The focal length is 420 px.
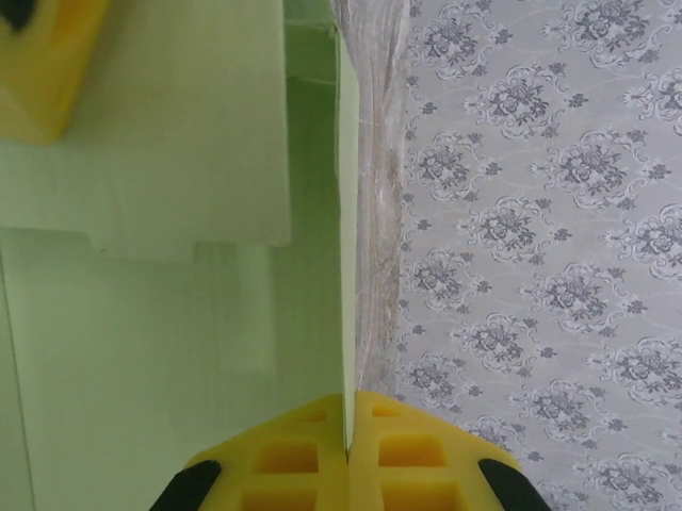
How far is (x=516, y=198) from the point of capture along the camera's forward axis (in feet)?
1.27

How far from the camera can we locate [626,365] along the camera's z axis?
1.228 ft

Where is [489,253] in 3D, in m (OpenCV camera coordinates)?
(0.145, -0.002, 0.408)

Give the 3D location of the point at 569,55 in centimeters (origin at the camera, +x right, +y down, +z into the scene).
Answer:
(19.2, -16.9, 34.8)

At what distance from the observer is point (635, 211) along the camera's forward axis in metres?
0.35

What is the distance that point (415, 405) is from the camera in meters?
0.48

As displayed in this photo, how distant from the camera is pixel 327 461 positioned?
64 millimetres

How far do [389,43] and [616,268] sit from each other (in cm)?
27.7

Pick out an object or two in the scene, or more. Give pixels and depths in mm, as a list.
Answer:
- patterned wall (533, 212): 384 mm

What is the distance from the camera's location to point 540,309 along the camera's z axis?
0.40 m

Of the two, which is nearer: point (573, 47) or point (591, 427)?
point (573, 47)

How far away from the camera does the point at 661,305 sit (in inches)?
13.94

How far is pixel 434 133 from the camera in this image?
410 mm

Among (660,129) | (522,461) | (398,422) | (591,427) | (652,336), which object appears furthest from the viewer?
(522,461)

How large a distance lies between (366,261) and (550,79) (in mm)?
226

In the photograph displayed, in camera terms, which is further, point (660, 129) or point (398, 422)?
point (660, 129)

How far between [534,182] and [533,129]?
1.86 inches

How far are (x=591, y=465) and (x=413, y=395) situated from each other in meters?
0.18
